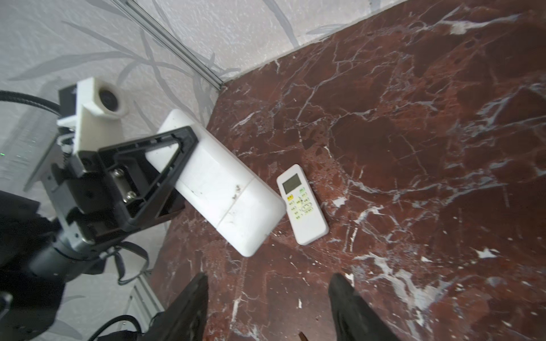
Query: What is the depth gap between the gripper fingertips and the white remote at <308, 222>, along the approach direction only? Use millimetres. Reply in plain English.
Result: Approximately 181 millimetres.
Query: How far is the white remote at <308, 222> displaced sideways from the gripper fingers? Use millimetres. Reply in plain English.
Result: Approximately 71 millimetres to the right.
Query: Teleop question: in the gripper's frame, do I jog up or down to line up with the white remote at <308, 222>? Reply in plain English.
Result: Move down.
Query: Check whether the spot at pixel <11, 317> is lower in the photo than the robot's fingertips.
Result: Yes.
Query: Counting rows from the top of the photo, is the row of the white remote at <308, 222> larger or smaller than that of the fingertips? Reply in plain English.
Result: The row number is smaller for the white remote at <308, 222>.
